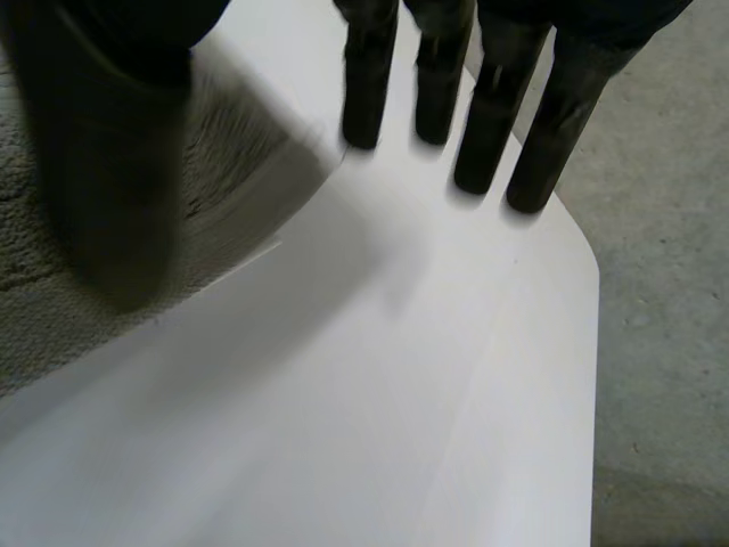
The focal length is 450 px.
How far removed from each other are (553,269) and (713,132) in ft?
0.700

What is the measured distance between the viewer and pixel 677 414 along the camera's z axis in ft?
1.998

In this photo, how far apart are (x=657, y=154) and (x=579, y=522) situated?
1.260 feet

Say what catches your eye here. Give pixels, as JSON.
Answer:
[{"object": "towel", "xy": [46, 296]}]

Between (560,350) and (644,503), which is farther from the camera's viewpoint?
(644,503)

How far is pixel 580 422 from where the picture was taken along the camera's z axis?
334 millimetres

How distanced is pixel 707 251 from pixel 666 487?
0.405m

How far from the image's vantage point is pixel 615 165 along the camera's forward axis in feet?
1.627

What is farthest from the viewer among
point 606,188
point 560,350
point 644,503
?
point 644,503

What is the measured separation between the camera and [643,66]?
0.443m

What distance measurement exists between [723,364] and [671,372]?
2.21 inches

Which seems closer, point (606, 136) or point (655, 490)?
point (606, 136)

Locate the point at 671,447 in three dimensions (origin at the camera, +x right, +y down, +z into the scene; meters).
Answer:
(0.448, 0.256, 0.640)

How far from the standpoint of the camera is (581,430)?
33.0 cm

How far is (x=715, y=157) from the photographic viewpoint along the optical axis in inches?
17.72

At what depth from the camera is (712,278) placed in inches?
19.93

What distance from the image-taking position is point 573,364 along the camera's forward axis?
1.218 feet

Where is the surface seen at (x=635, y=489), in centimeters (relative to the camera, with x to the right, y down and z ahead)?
(43.7, 35.0, 70.7)
